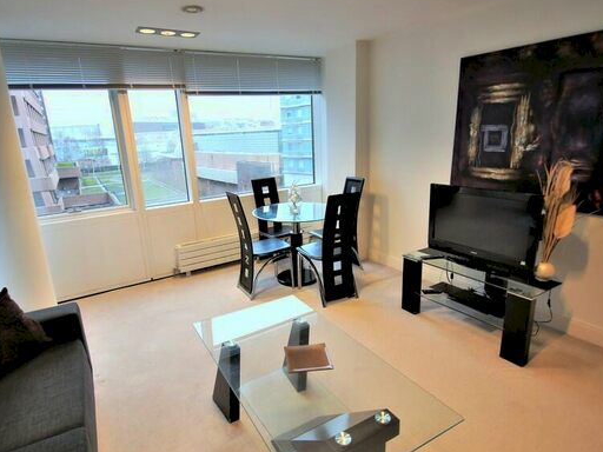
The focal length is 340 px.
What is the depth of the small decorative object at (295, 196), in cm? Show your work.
Edge pixels: (293, 182), (296, 213)
Real size ≈ 32.0 cm
Size in pixels = √((296 - 293)² + (213 - 182)²) = 31 px
Depth = focal length · real size / size in pixels = 340 · 32.0 / 31 = 351.0 cm
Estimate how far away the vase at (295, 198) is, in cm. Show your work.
Edge pixels: (293, 183), (296, 213)
Real size ≈ 30.4 cm
Size in pixels = √((296 - 293)² + (213 - 183)²) = 30 px
Depth = focal length · real size / size in pixels = 340 · 30.4 / 30 = 344.5 cm
